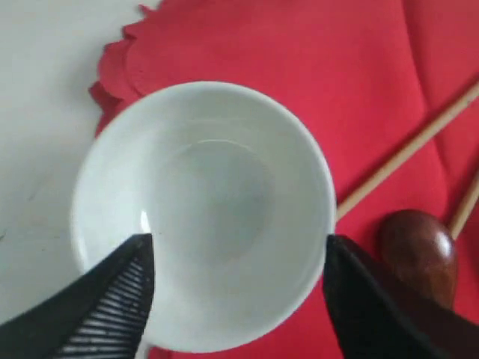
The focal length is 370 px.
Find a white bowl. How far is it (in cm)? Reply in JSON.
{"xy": [203, 194], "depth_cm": 22.9}
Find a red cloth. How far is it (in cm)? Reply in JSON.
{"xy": [299, 75], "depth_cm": 23.2}
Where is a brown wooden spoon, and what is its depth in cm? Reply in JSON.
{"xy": [419, 255], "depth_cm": 20.8}
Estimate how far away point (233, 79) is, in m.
0.234
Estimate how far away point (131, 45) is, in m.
0.233
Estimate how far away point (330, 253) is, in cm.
11.3
